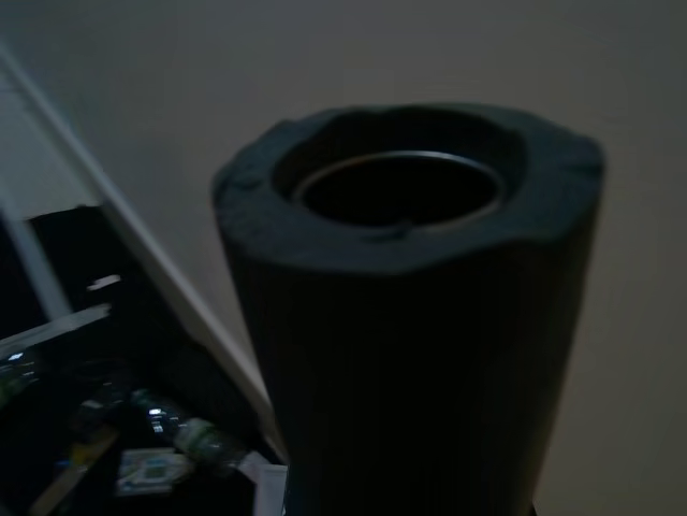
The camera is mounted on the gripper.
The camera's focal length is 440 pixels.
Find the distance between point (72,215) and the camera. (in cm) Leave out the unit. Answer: 89.1
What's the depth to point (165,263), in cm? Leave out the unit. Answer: 76.5
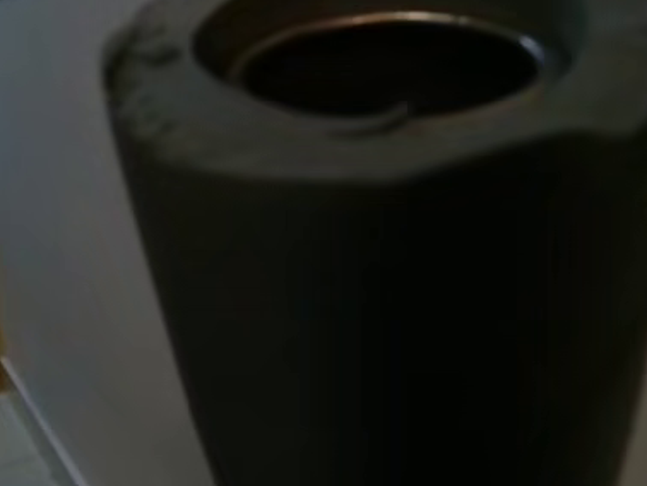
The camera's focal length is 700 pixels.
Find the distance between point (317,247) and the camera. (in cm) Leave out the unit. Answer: 7.0
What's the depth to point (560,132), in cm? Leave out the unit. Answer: 9.4
